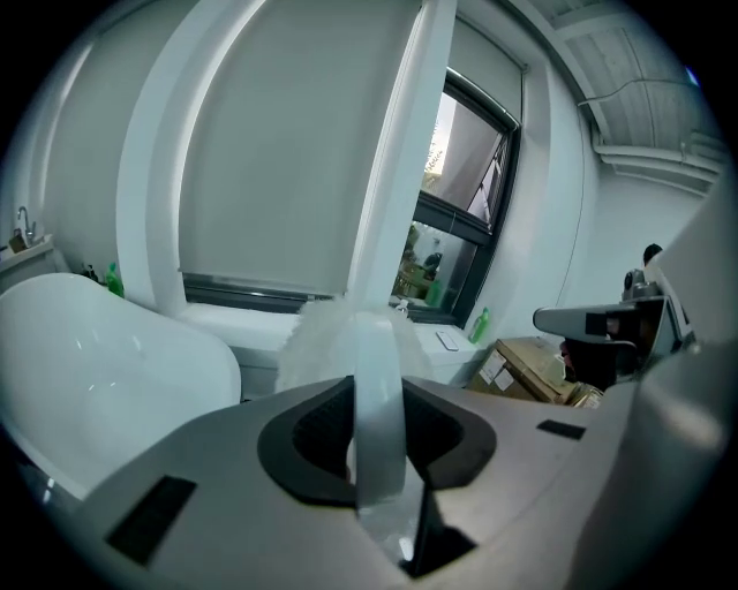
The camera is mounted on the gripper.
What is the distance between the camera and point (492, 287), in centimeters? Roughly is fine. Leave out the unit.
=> 90
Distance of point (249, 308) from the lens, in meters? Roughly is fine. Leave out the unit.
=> 0.73
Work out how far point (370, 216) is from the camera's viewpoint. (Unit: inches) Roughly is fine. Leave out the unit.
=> 23
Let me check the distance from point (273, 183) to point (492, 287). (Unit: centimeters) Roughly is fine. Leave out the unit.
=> 119
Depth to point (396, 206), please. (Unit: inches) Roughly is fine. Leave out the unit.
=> 19
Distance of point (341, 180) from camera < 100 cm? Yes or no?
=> yes
